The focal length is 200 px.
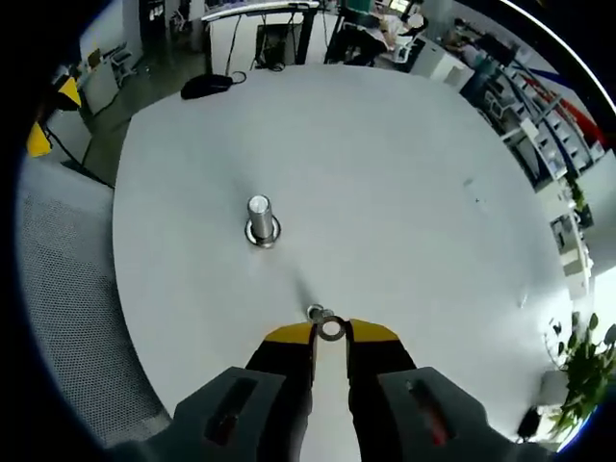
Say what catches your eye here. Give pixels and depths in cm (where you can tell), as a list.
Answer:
- washer [332,329]
- wide collar [261,218]: 15.4 cm

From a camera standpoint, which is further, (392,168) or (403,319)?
(392,168)

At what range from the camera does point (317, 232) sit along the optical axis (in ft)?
0.716

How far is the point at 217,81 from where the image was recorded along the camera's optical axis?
0.889ft

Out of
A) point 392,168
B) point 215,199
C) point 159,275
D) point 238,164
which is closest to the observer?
point 159,275

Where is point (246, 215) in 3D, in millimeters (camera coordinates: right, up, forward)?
(-84, 18, 209)

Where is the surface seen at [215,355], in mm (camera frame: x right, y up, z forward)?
(-105, -119, 148)

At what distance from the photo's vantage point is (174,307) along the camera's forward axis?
0.155 m

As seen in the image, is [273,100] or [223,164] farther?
[273,100]

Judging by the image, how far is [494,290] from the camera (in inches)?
9.69

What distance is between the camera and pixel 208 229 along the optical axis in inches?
7.63

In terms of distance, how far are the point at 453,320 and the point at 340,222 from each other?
0.200 m

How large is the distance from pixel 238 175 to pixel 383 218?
0.185 metres

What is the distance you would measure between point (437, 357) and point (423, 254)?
13.7cm

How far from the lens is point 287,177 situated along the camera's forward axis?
0.780ft

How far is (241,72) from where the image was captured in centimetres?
32.5

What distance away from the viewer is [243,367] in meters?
0.150

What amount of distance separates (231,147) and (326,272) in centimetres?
20.5
